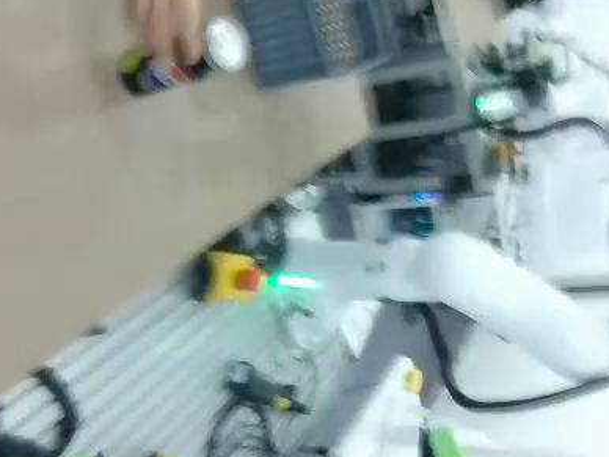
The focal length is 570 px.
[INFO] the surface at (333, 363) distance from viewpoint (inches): 50
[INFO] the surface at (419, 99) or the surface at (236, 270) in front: surface at (236, 270)
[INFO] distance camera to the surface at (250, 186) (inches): 31
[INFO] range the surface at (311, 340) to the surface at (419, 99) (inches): 85
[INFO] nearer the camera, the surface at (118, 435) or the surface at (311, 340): surface at (118, 435)
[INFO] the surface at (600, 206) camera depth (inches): 98
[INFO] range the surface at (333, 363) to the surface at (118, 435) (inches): 25
